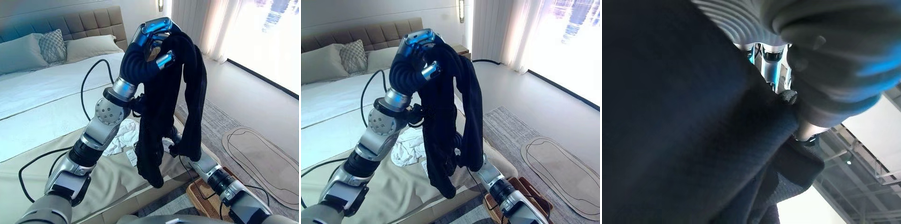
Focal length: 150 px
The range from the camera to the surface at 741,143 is 56 mm.
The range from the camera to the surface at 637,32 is 38 mm.
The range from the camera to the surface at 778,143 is 68 mm.
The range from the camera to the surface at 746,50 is 166 mm.
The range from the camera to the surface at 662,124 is 40 mm.
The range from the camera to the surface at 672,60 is 44 mm.
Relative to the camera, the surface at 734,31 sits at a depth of 131 mm.
